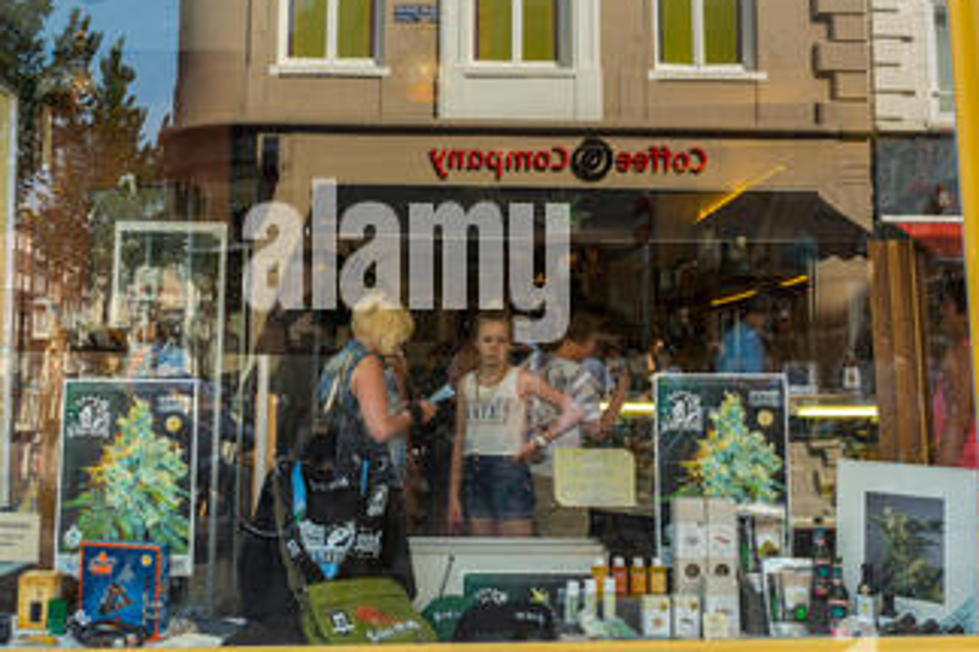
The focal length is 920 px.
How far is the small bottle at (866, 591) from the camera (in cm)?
276.5
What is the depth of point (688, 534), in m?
3.301
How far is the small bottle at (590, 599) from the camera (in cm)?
297.5
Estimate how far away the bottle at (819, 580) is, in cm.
290.6
